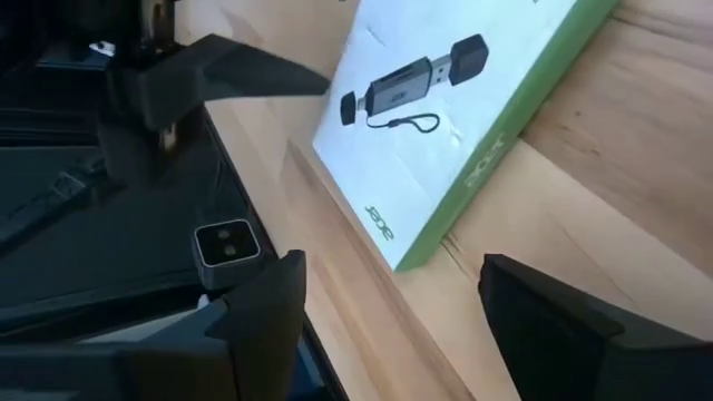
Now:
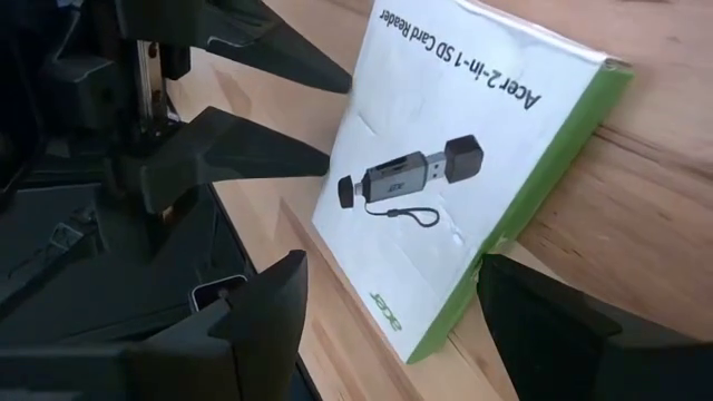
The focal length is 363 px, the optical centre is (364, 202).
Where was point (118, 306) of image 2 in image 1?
[117, 269]
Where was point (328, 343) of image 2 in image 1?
[328, 281]
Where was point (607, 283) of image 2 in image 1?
[626, 180]
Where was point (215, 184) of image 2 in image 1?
[220, 133]
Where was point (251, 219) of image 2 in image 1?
[255, 165]
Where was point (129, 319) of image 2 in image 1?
[128, 282]
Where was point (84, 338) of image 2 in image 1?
[83, 297]
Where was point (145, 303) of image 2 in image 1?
[144, 268]
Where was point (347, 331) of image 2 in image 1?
[348, 266]
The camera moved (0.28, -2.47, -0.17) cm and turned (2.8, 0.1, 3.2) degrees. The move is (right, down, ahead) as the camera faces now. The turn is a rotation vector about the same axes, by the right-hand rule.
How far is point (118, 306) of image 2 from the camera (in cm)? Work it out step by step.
Match in image 1: (117, 269)
Lens distortion: small
Corrected for the turn = (117, 269) rotated by (-2.8, -0.1, -3.2) degrees = (118, 302)
Disparity in y = 302 - 306 = -4 px, too small to triangulate
Estimated depth ≈ 184.2 cm
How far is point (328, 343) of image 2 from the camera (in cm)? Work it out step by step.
Match in image 1: (328, 281)
Lens distortion: small
Corrected for the turn = (328, 281) rotated by (-2.8, -0.1, -3.2) degrees = (332, 302)
Disparity in y = 302 - 343 = -41 px
Pixels from centre = 302 - 202 = 100 px
Depth = (focal length · move down - pixels from centre · move ahead) / disparity = (363 · (-2.47) - 100 · (-0.17)) / (-41) = (-896.61 - (-17)) / (-41) = -879.61 / (-41) = 21.5 cm
